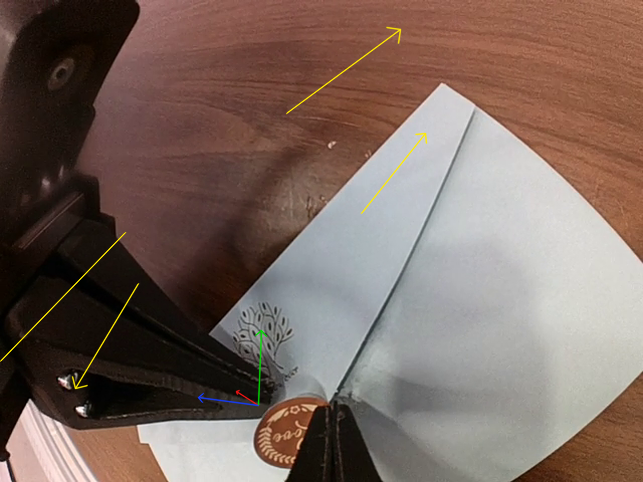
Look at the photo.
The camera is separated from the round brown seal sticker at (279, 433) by 3.7 inches.
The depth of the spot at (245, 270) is 5.2 inches.
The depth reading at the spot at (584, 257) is 3.1 inches.
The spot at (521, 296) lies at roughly 3.4 inches from the camera.
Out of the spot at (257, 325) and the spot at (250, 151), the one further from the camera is the spot at (250, 151).
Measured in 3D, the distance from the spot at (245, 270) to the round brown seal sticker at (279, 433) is 2.5 inches.
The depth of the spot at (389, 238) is 4.2 inches.
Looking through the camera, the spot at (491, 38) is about 3.9 inches away.
